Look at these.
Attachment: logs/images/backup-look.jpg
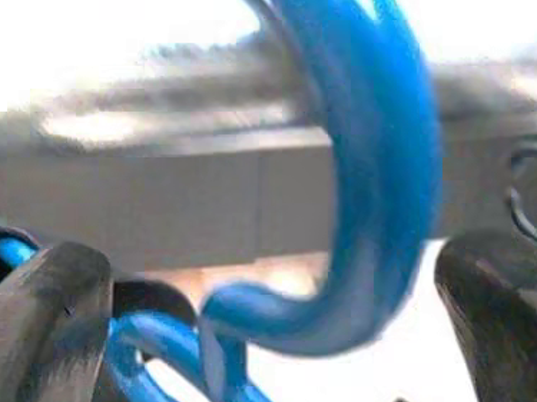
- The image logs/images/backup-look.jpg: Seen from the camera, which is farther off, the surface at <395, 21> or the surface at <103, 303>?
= surface at <103, 303>
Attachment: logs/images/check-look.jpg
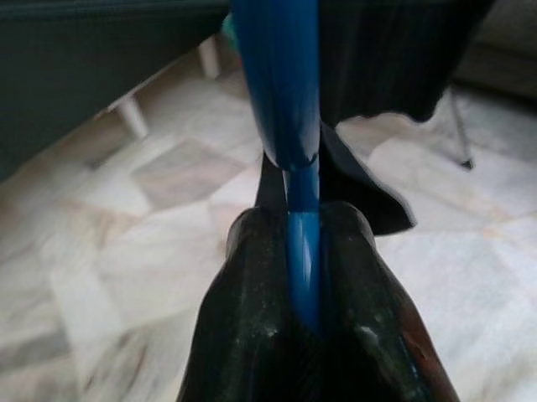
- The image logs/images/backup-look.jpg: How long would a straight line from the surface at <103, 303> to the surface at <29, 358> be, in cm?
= 3.0
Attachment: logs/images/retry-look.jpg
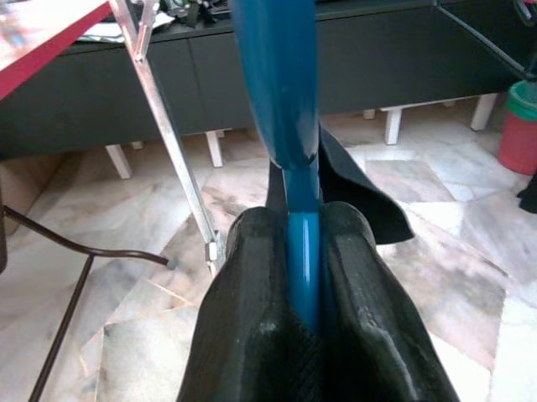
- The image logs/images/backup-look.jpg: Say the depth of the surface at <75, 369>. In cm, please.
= 7.6
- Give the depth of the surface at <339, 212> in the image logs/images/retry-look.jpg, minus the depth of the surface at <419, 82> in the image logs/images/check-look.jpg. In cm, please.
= -67.0
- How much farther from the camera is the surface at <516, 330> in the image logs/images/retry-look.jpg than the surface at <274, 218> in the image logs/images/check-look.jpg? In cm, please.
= 69.7
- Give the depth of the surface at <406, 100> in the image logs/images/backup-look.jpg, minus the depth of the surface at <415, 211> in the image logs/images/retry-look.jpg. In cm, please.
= -102.0
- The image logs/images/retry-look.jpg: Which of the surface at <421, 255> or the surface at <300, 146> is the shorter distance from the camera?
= surface at <300, 146>
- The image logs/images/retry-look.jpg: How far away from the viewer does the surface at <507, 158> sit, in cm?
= 119.4
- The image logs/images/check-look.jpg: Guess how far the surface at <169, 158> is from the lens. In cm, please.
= 103.9
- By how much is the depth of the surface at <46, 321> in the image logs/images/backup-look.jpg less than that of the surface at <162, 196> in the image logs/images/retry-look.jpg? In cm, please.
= 121.0
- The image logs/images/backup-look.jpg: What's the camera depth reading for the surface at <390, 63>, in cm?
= 6.5
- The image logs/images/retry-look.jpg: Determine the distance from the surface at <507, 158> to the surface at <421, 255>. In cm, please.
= 56.0
